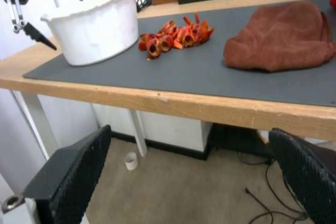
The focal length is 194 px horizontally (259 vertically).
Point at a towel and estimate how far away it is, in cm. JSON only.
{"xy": [280, 39], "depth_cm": 28.1}
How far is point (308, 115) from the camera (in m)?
0.186
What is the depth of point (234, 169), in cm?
116.6
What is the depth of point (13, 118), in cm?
108.5
